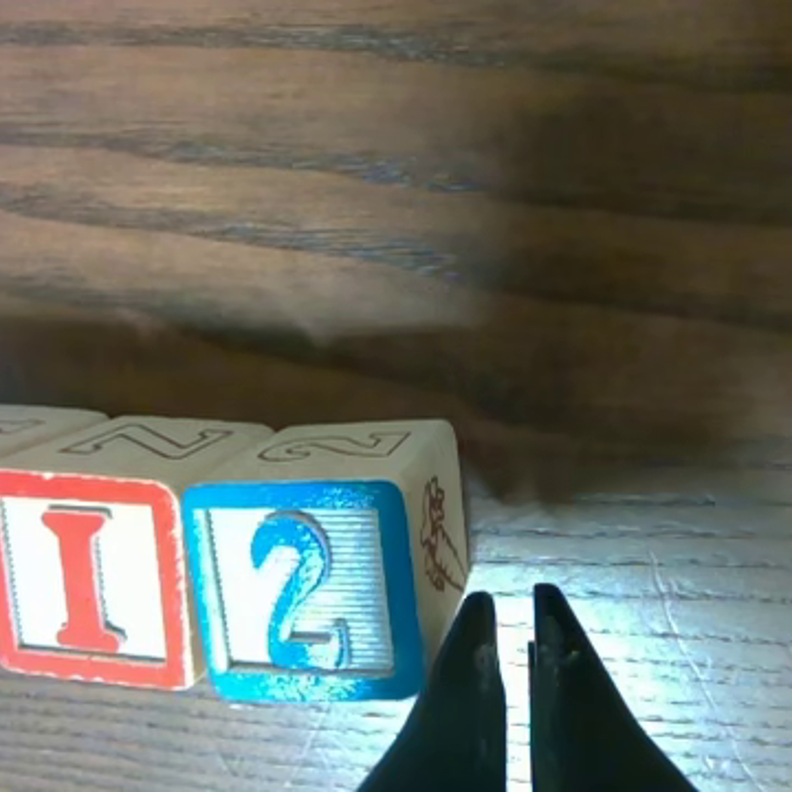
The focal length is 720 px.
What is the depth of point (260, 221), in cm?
11.2
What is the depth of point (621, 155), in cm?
10.2
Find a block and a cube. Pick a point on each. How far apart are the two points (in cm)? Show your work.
Block: at (328, 535), depth ≈ 8.7 cm
Cube: at (78, 496), depth ≈ 9.1 cm
Gap across the image ≈ 3.4 cm
Depth gap = 9.1 − 8.7 = 0.4 cm
Straight-line distance = √(gap across the image² + depth gap²) = √(3.4² + 0.4²) = 3.4 cm
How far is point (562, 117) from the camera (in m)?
0.102
